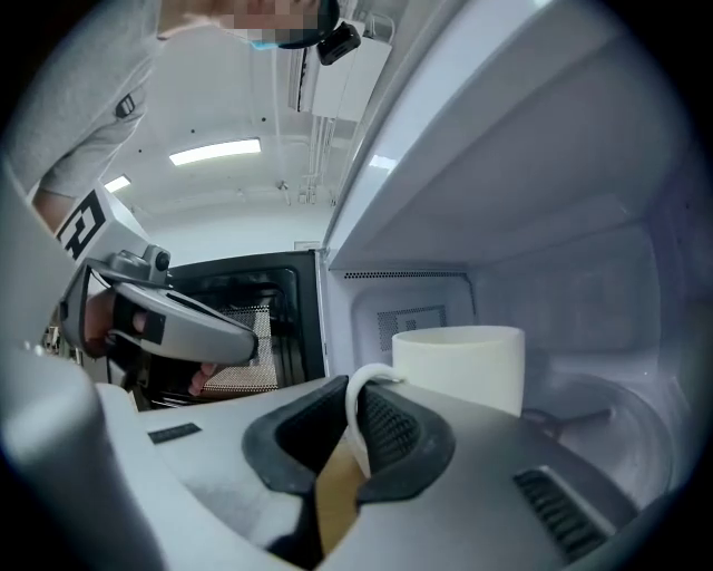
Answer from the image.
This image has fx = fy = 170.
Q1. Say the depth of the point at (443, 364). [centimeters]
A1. The depth of the point at (443, 364) is 7.5 centimeters.

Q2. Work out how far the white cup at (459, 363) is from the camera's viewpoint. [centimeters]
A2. Along the camera's viewing axis, the white cup at (459, 363) is 7.1 centimeters out.

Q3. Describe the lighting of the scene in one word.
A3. bright

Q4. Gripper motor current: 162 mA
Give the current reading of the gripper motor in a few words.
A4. 162 mA

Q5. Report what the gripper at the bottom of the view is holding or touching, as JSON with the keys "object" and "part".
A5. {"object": "white mug", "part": "handle"}

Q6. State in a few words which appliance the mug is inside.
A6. inside a microwave

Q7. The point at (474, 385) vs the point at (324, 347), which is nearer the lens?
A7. Between the point at (474, 385) and the point at (324, 347), the lens is nearest to the point at (474, 385).

